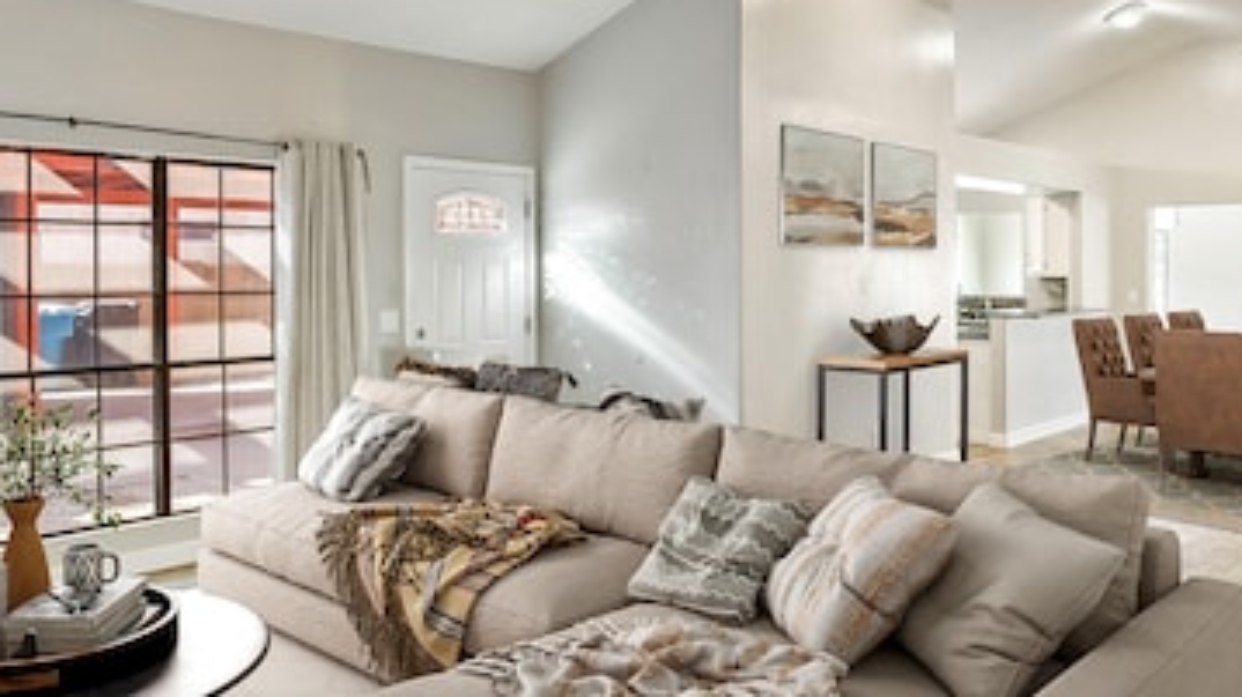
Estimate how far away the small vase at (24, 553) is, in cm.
279.3
